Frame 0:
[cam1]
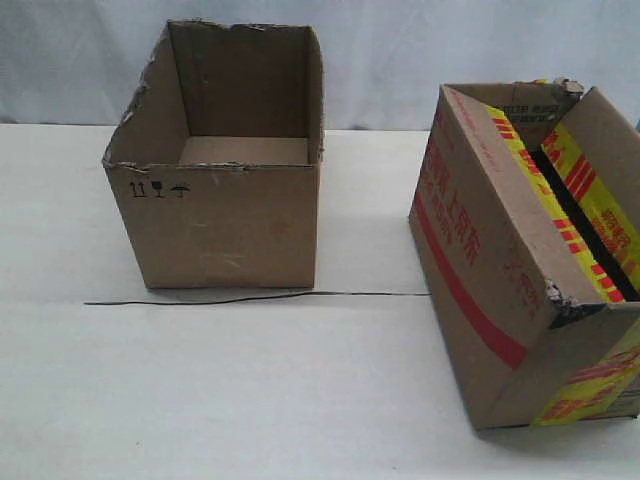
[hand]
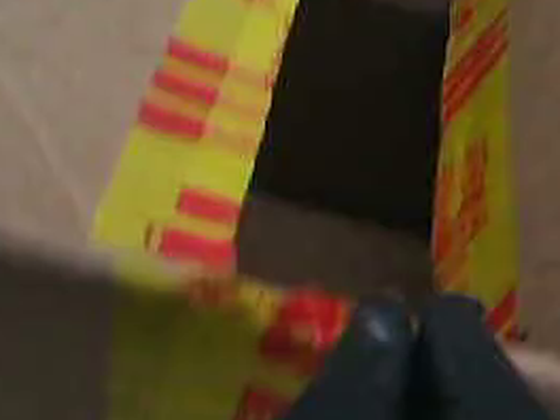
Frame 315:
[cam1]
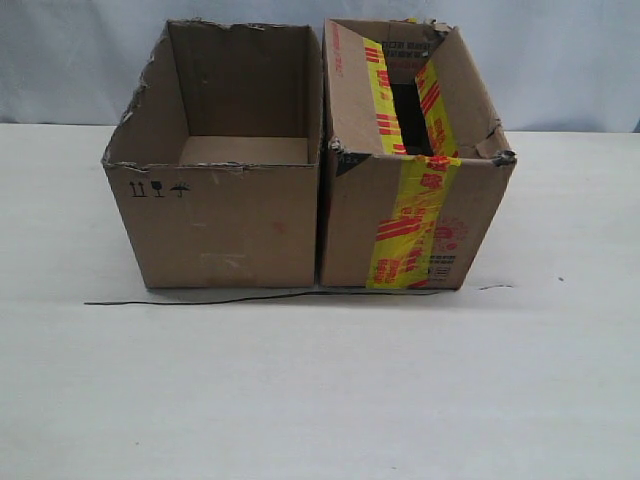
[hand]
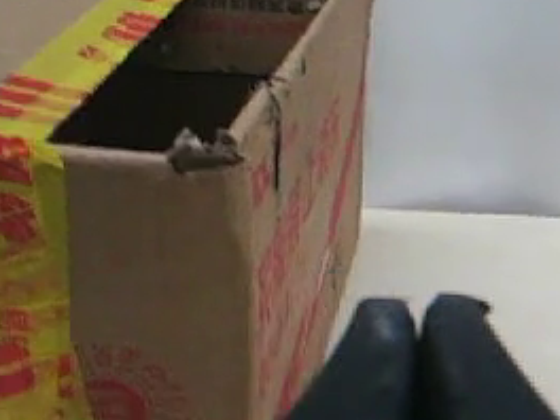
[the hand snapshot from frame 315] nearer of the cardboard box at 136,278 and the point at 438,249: cardboard box at 136,278
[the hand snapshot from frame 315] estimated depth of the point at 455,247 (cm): 67.1
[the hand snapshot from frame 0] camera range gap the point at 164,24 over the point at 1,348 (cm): 8.1
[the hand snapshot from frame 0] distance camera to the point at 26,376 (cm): 18.8
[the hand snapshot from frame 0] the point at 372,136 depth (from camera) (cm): 49.1
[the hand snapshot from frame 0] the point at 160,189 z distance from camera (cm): 23.1
